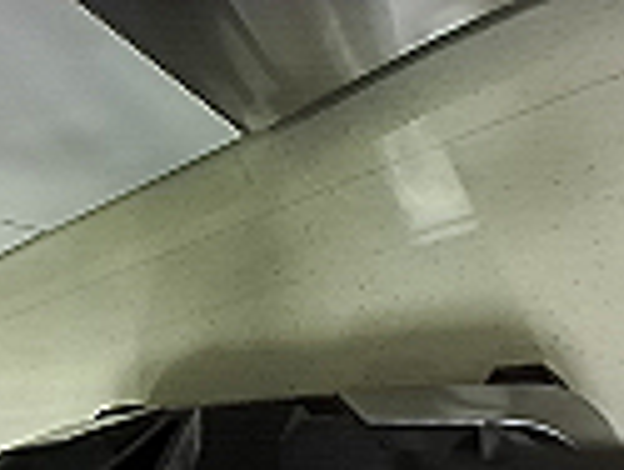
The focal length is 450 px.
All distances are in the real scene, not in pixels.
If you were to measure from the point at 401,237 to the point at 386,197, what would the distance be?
6.6 cm

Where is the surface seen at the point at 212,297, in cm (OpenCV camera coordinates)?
(-17.3, 10.8, 77.4)

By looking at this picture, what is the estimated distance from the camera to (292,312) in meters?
0.711

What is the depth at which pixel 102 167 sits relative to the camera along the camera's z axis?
27.55 inches

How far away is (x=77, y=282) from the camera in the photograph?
36.27 inches

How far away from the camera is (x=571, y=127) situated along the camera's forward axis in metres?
0.616

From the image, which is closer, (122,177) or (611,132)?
(611,132)

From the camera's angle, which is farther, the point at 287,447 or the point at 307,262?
the point at 307,262

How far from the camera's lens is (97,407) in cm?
82.9

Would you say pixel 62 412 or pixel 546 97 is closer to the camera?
pixel 546 97

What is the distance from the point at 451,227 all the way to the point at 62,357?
79.1cm

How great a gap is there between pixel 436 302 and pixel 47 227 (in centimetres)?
71.8

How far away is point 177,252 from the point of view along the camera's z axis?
0.825 metres

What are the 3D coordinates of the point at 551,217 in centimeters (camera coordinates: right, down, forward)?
(30.7, -2.3, 60.2)

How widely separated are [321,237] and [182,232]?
0.282 m

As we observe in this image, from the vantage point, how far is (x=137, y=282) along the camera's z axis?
85.0 cm

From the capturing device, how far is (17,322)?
0.977 meters
